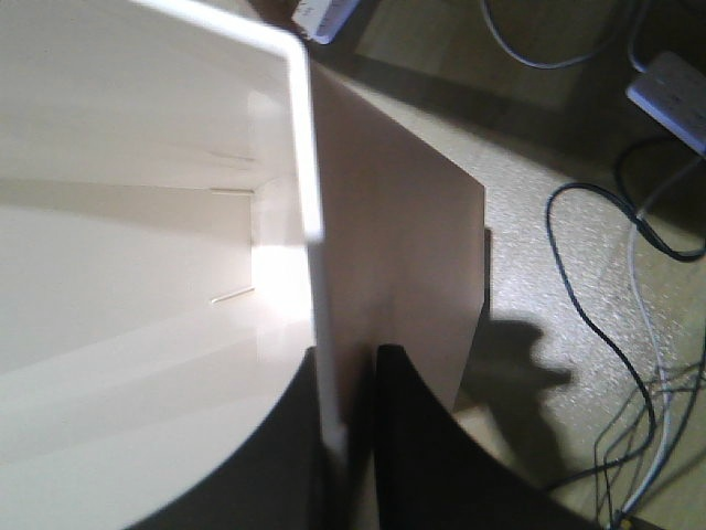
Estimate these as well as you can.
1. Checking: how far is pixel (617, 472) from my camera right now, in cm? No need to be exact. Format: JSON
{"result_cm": 79}
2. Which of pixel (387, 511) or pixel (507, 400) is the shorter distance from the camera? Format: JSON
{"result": "pixel (387, 511)"}
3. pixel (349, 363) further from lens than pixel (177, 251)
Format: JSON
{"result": false}
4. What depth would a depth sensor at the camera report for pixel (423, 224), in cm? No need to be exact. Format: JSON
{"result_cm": 25}
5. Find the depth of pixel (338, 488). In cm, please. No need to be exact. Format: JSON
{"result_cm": 7}
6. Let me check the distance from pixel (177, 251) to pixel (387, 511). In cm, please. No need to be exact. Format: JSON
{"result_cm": 45}
